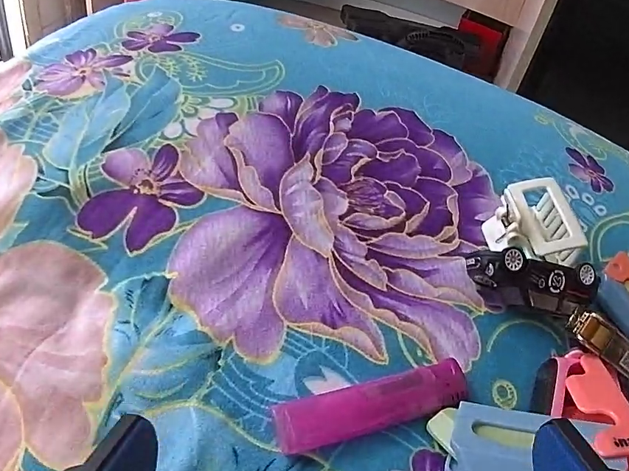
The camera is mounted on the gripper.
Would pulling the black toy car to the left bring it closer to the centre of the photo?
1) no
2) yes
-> 2
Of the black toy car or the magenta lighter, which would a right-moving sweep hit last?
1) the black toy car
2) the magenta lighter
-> 1
